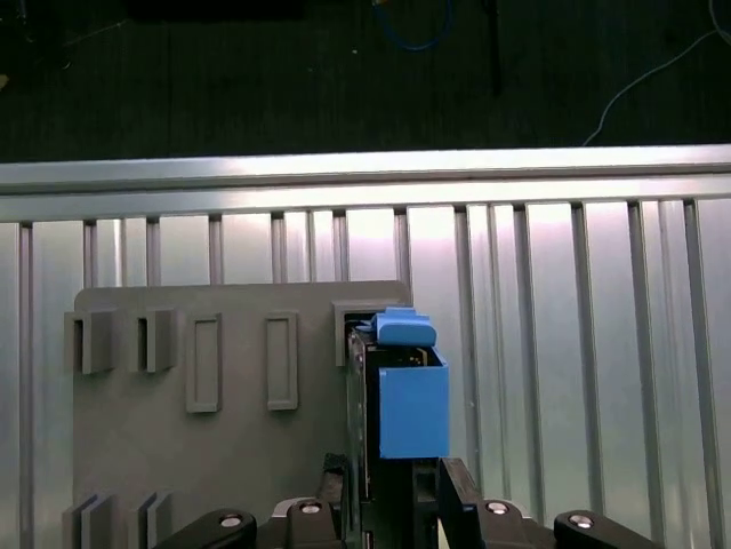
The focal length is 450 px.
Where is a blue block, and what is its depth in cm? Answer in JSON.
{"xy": [415, 394], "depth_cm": 13.1}
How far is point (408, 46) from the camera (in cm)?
113.2
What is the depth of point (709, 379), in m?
0.301
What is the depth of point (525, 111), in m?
1.134
